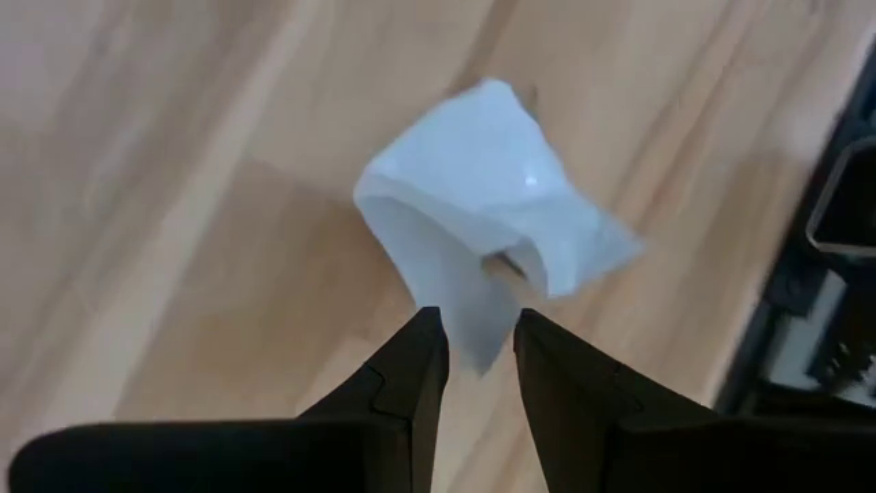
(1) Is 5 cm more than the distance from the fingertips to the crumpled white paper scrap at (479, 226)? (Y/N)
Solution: Y
